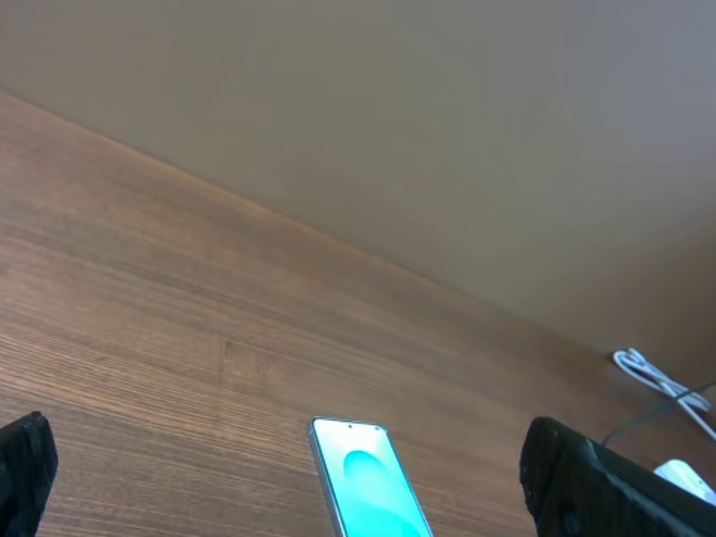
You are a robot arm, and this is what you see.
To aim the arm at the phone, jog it 5 centimeters to the right and 20 centimeters down.
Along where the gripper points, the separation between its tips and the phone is 15 centimeters.
